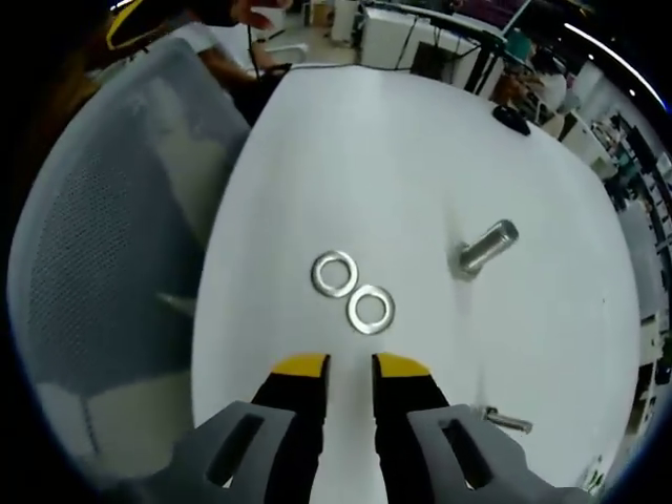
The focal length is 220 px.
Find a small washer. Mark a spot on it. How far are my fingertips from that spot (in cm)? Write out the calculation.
Where the fingertips would meet: at (350, 358), depth: about 12.5 cm
Small washer: at (379, 293), depth: about 16.0 cm
Ahead = object depth - fingertip depth = 16.0 - 12.5 = 3.5 cm
Right of the fingertips: about 2.2 cm
Down from the fingertips: about -3.5 cm
Distance = sqrt(ahead^2 + right^2 + down^2) = sqrt(3.5^2 + 2.2^2 + (-3.5)^2) = 5.4 cm
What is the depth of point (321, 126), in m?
0.231
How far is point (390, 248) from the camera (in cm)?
17.6
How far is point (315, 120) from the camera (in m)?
0.236
